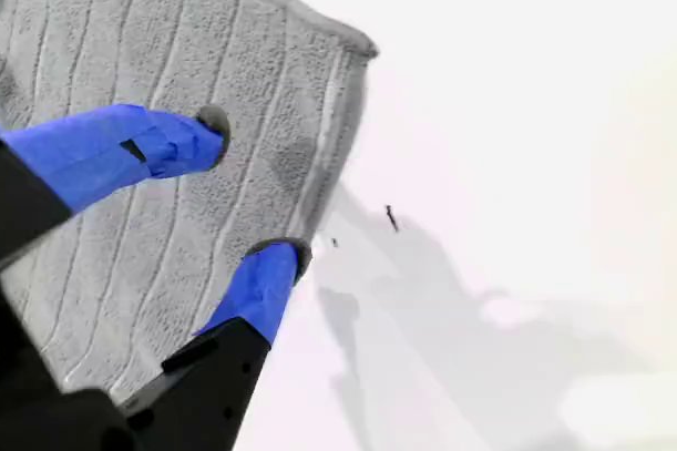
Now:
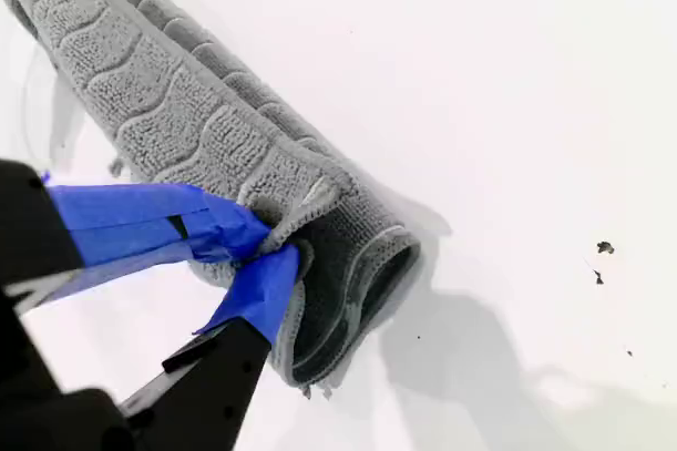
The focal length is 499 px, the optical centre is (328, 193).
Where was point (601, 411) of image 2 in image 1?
out of view
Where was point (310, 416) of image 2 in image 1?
out of view
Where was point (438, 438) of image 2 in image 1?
out of view
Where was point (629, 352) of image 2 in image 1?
out of view
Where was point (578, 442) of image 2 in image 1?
out of view
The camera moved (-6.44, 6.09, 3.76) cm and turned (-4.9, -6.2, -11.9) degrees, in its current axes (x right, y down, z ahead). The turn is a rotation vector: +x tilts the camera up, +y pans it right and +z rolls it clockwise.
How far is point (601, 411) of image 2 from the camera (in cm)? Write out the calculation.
In image 1: out of view, so can't triangulate
Depth by eye ~ 14.2 cm
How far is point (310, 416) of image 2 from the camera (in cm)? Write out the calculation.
In image 1: out of view, so can't triangulate
Depth by eye ~ 20.0 cm
